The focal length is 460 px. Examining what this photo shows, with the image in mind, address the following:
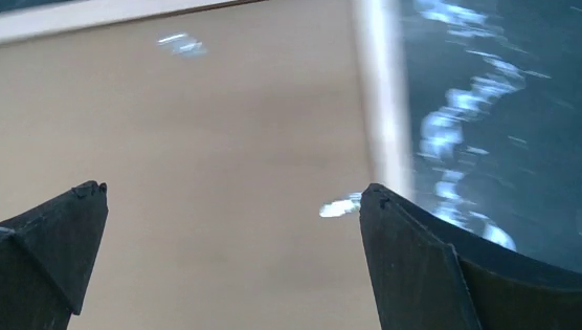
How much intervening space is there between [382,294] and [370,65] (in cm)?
16.0

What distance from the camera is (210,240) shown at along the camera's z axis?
0.278 metres

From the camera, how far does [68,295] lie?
0.381 ft

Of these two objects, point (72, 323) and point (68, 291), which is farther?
point (72, 323)

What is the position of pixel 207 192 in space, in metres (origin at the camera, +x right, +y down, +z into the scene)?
(-0.051, 0.016, 0.273)

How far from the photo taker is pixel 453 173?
10.71 inches

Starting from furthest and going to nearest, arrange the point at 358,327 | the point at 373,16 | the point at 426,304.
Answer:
the point at 358,327, the point at 373,16, the point at 426,304

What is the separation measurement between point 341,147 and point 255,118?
52 millimetres

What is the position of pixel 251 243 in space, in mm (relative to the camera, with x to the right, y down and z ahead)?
(-24, 47, 278)

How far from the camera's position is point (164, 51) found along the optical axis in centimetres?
26.1

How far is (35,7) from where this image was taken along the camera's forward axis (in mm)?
263

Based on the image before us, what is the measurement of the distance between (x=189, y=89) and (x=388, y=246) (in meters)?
0.177

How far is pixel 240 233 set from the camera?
27.7 centimetres

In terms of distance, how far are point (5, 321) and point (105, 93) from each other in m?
0.202

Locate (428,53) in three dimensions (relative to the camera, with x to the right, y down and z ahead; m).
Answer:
(0.077, -0.063, 0.259)

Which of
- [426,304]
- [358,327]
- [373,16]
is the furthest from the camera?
[358,327]

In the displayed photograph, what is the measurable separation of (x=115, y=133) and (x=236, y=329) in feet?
0.470

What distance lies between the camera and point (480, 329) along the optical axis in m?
0.077

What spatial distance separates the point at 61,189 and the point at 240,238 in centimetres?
11.8

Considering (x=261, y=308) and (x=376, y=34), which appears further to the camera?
(x=261, y=308)

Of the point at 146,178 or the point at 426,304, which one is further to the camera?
the point at 146,178

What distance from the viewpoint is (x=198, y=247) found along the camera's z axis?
0.917 feet

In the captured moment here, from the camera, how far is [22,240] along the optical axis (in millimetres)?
91
